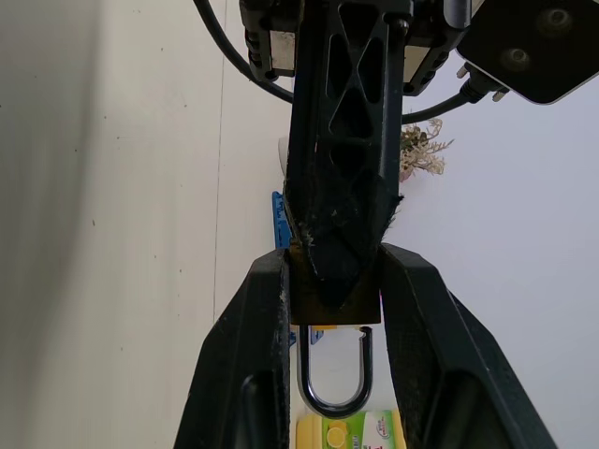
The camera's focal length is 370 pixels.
Measured from the camera, the spot at (x=68, y=283) is 16 centimeters away.
The depth of the spot at (x=168, y=314) is 24 centimeters.
Going straight from the spot at (x=74, y=213) to the spot at (x=226, y=223) covers 19 centimeters.
Along the camera's viewing axis, the spot at (x=74, y=213) is 17 centimeters out.
The spot at (x=372, y=171) lies at a distance from the spot at (x=60, y=238) of about 14 centimeters.
Looking through the camera, the spot at (x=226, y=223) is about 36 centimeters away.
